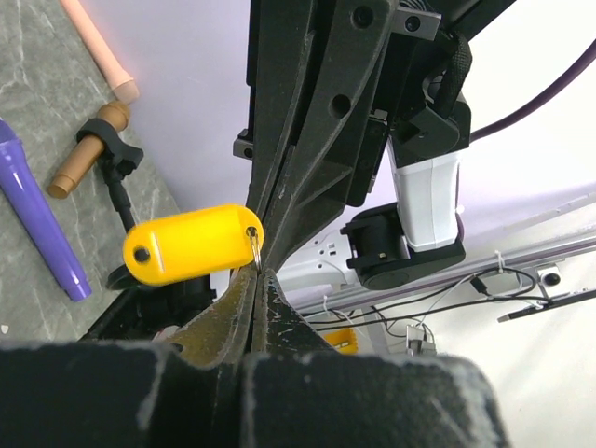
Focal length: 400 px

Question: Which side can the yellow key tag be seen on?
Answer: left

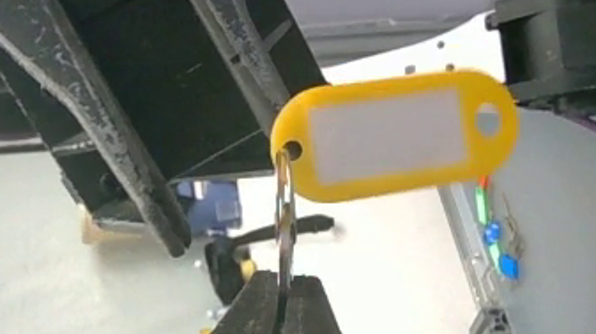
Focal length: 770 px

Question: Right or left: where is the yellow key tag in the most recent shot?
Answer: right

